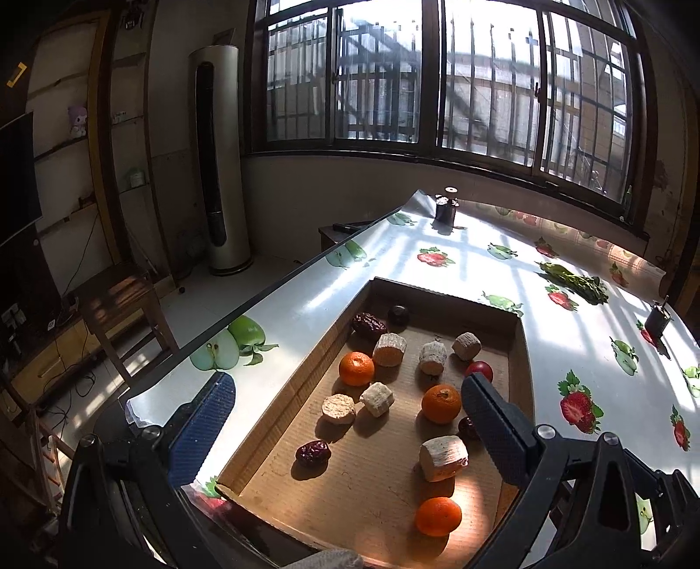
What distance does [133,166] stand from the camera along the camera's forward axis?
1155 millimetres

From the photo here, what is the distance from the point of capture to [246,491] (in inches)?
6.09

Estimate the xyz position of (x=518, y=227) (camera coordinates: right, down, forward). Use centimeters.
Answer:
(47.4, -18.9, 62.8)

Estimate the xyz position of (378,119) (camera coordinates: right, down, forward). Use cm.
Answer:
(17.8, -104.5, 135.1)

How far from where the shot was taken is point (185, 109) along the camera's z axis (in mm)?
1231

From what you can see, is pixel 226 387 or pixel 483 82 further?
pixel 483 82

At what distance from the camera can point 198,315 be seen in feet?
4.94

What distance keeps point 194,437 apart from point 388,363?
217 millimetres

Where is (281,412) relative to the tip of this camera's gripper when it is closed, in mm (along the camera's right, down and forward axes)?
(-55, 60, 69)

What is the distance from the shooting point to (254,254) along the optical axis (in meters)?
2.17

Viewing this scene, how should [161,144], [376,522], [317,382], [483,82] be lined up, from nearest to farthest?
[376,522] → [317,382] → [483,82] → [161,144]

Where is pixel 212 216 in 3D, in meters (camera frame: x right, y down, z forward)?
(-0.942, -0.540, 1.642)

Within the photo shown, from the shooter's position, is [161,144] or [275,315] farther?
[161,144]

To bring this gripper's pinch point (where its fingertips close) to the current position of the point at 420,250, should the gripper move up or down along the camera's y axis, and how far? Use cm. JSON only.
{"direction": "up", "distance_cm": 12.3}

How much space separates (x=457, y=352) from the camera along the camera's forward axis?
27.3 centimetres

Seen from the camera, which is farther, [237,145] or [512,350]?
[237,145]

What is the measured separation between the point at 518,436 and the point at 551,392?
0.25 metres

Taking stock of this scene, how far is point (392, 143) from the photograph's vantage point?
1376 millimetres

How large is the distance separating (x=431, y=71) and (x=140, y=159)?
182.3cm

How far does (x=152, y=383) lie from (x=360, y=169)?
1.46 metres

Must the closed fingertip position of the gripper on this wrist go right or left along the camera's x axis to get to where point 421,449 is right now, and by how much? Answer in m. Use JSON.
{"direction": "right", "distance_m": 0.055}

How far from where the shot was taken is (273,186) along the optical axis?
1737 millimetres

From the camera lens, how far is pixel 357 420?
0.22 meters

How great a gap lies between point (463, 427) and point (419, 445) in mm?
40

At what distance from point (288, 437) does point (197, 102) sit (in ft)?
6.24

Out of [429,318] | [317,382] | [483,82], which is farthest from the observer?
[483,82]

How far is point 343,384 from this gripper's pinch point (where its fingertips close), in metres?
0.13
